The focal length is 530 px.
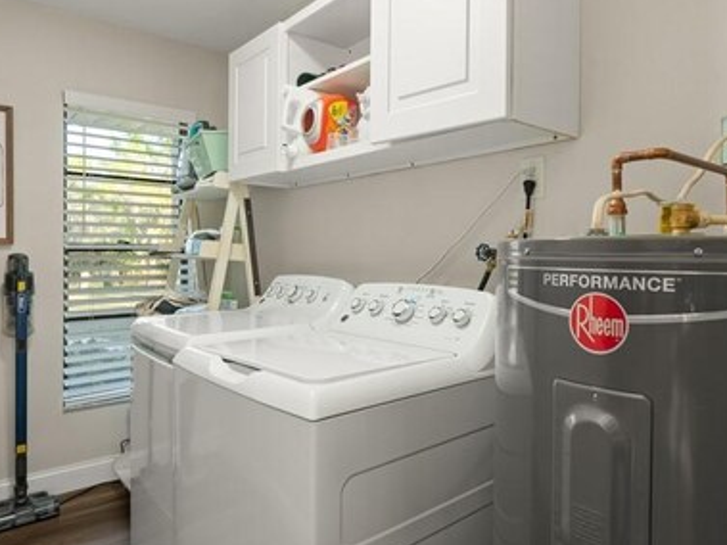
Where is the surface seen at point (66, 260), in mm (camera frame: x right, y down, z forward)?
(-1553, -74, 2834)

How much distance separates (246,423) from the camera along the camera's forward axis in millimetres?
1203

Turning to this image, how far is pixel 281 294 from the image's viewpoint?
2358 mm

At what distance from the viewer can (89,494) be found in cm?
282

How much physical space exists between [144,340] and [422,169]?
1.19 meters

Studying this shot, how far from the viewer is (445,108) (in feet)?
4.50

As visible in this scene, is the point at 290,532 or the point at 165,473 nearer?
the point at 290,532

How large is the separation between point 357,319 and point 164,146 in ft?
6.58

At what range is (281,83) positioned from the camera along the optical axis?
83.9 inches

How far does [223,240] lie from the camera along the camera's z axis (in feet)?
8.46

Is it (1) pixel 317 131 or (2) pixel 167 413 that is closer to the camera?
(2) pixel 167 413

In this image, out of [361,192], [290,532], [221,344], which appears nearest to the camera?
[290,532]

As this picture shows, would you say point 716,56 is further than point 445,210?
No

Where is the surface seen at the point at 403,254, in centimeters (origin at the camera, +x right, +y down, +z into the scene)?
(17, -8, 209)

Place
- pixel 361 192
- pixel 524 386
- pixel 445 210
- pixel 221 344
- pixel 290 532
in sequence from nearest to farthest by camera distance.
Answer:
pixel 524 386
pixel 290 532
pixel 221 344
pixel 445 210
pixel 361 192

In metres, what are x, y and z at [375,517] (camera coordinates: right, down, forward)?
(0.03, 0.51, 1.13)

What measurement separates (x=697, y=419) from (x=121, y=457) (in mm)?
2992

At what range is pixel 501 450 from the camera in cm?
88

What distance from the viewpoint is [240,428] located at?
1.22m

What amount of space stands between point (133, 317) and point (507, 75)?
2.59 meters

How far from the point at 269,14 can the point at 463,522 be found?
2.51m

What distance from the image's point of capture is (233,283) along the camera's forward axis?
10.1 feet

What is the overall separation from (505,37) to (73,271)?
8.43 ft
